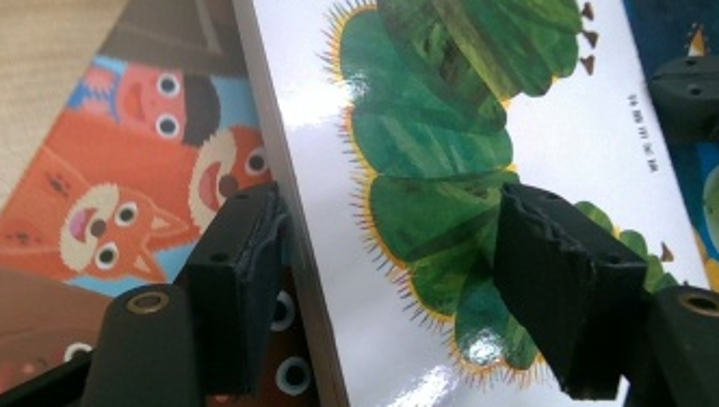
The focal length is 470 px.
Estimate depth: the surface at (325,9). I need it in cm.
9.2 cm
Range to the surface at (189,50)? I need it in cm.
11.0 cm
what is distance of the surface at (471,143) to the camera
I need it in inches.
4.0 in
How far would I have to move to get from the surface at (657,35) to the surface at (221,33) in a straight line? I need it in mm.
166 mm
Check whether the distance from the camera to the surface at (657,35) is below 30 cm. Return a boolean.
true
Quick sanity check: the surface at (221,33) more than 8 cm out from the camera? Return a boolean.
true
